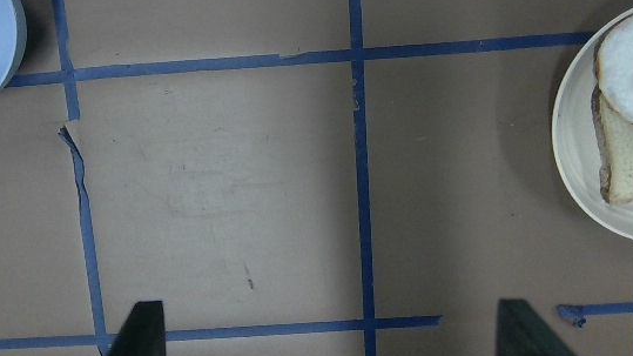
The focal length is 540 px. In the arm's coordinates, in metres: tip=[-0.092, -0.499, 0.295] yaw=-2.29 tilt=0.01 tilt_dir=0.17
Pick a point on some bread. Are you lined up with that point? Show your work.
Bread: at (626, 142)
Going straight down, the gripper lands at: (304, 147)
Gap right in the picture ≈ 0.258 m
Gap up in the picture ≈ 0.004 m
Picture right, in the arm's axes = (cos(yaw), sin(yaw)) = (cos(-2.29), sin(-2.29)) = (-0.659, -0.752)
Picture up, in the arm's axes = (-sin(yaw), cos(yaw)) = (0.752, -0.659)
Move = gap right × picture right + gap up × picture up = 0.258 × (-0.659, -0.752) + 0.004 × (0.752, -0.659) = (-0.167, -0.197) m
Goal = tip + move = (-0.092, -0.499) + (-0.167, -0.197) = (-0.259, -0.696) m
Length of the move = √((-0.167)² + (-0.197)²) = 0.258 m
Lined up (within 0.02 m)? 0.258 ≥ 0.02, so no
